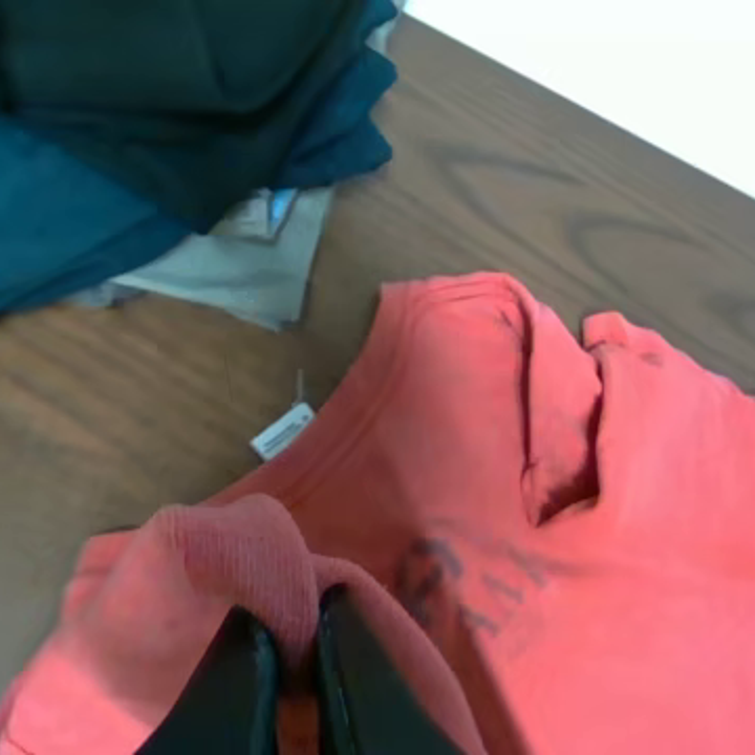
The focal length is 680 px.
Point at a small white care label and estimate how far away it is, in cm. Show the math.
Location: (275, 439)
Endpoints: (259, 452), (310, 409)
Size in pixels = sqrt((310 - 259)**2 + (452 - 409)**2) = 67 px
Real size ~ 3.1 cm
Depth = focal length * real size / size in pixels = 680 * 3.1 / 67 = 31.5 cm
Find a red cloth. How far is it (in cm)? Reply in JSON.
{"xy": [638, 548], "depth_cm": 32.6}
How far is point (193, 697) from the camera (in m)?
0.064
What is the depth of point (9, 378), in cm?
28.1
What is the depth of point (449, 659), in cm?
28.0
